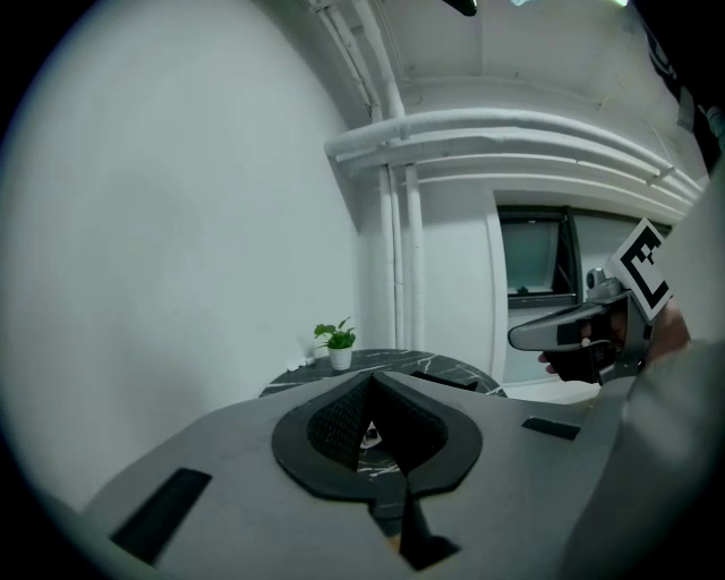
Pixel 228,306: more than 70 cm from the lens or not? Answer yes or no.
no

